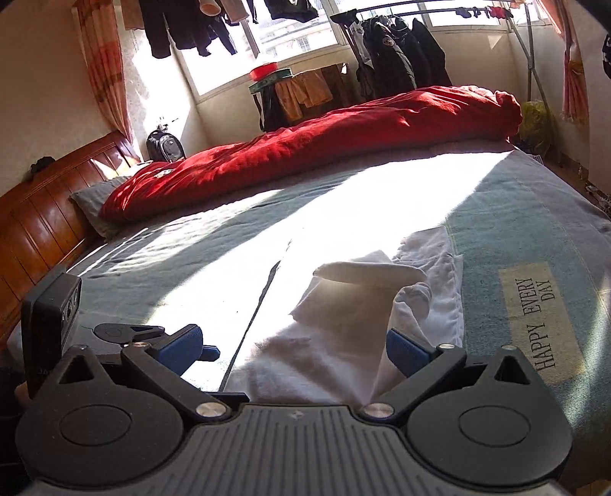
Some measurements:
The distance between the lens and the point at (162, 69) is 198cm.
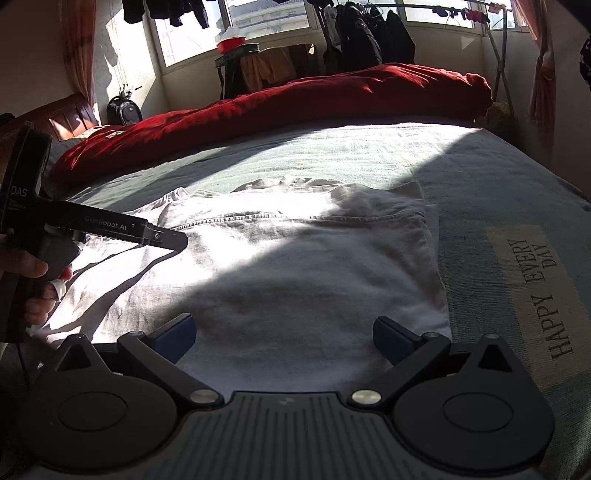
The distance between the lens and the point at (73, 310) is 21cm.
